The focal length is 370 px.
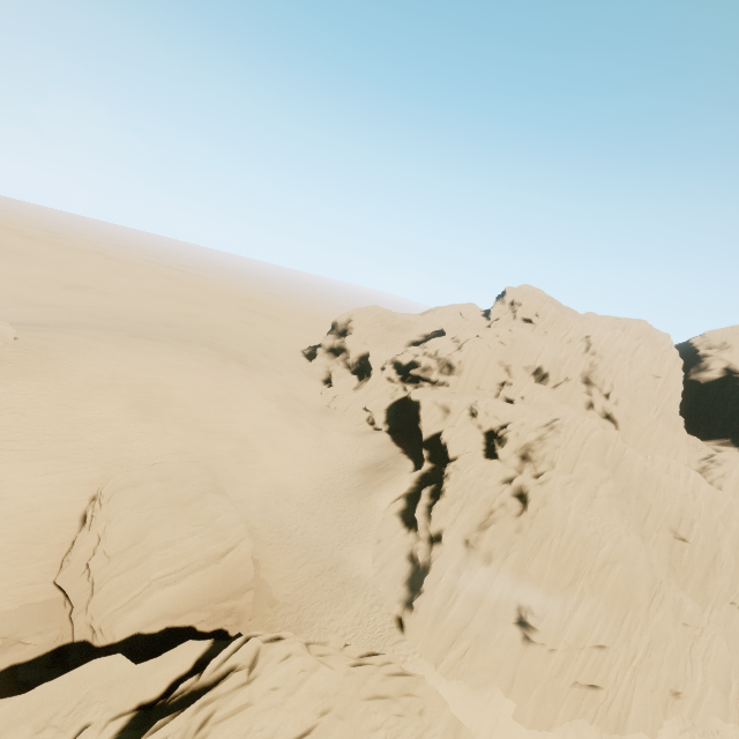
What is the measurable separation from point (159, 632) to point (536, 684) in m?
21.0

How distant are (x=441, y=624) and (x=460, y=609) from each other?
145 centimetres

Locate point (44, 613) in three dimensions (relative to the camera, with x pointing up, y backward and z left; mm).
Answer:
(-11360, -17188, 15120)

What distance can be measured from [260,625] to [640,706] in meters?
25.1

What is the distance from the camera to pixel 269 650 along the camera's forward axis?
383 inches

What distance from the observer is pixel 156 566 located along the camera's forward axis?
18.0m

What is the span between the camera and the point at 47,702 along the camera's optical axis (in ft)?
29.6

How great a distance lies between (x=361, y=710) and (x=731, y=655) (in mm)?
38149

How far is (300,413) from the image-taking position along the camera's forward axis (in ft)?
157

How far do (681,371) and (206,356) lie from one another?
70.8 m

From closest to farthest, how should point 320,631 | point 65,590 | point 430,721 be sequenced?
point 430,721, point 65,590, point 320,631

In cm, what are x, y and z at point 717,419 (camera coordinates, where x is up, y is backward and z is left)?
(-744, -5475, -5158)

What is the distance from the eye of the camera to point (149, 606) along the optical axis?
16781mm

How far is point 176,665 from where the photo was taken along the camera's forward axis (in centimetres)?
1036

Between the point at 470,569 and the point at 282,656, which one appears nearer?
the point at 282,656

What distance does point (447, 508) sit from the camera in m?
28.8

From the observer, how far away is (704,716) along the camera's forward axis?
85.8 ft

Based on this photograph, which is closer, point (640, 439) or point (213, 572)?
point (213, 572)

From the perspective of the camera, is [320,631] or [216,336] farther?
[216,336]

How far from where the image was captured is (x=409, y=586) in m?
25.5

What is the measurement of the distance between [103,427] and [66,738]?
77.1ft

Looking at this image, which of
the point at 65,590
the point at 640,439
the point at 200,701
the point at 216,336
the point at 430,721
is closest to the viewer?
the point at 200,701

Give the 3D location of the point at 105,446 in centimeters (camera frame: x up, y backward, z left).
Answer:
(-550, -2647, 1890)
